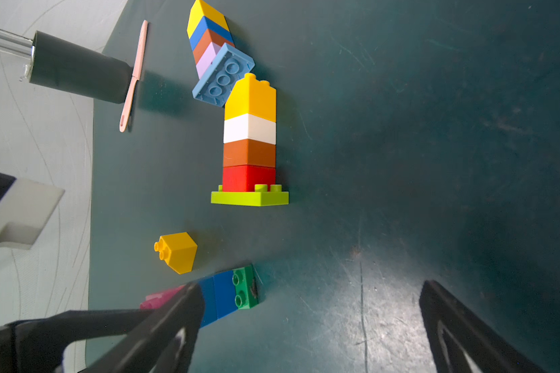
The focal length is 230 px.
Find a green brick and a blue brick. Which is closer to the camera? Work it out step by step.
Green brick: at (244, 283), depth ≈ 19.8 cm
Blue brick: at (233, 63), depth ≈ 22.6 cm
Depths: 19.8 < 22.6
Closer to the camera: green brick
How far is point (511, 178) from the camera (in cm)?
11.0
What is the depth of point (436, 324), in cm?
8.2
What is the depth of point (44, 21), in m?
0.540
